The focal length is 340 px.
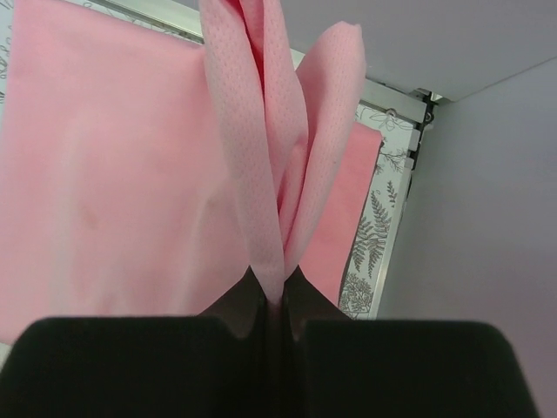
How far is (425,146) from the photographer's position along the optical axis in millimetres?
356

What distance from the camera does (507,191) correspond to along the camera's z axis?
25.2cm

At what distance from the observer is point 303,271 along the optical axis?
0.251 meters

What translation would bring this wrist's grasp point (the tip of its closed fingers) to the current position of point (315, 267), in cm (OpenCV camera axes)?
(2.8, 2.1, 10.4)

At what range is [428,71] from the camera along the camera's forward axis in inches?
11.73

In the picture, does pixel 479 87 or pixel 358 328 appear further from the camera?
pixel 479 87

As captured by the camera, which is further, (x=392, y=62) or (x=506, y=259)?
(x=392, y=62)

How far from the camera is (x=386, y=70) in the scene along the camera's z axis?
31.4cm

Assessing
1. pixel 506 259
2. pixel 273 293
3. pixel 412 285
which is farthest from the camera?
pixel 412 285

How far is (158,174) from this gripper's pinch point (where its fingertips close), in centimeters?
11.3

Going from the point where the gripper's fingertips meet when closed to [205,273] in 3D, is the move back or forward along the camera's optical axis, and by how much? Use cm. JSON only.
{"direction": "forward", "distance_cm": 6.8}

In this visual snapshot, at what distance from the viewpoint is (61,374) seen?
3.1cm

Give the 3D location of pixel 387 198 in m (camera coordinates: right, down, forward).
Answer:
(0.100, -0.013, 0.314)

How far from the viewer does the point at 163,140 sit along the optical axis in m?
0.221

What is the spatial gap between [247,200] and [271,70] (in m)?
0.034

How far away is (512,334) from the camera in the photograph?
22.2cm

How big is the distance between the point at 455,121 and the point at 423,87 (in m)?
0.045

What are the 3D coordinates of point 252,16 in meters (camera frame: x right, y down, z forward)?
(-0.007, -0.050, 0.086)

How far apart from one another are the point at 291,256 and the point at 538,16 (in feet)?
0.767

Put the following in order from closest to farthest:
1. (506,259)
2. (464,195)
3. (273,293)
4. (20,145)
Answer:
(273,293) < (20,145) < (506,259) < (464,195)

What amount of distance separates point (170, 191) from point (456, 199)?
0.783 ft

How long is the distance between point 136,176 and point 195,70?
78 mm

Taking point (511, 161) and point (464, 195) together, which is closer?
point (511, 161)

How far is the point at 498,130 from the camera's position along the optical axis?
27.5 centimetres

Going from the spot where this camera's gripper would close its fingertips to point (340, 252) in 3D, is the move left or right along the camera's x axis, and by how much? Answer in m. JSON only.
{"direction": "right", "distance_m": 0.048}

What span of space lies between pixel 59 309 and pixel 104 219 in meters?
0.060

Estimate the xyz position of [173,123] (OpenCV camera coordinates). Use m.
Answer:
(-0.069, -0.058, 0.222)
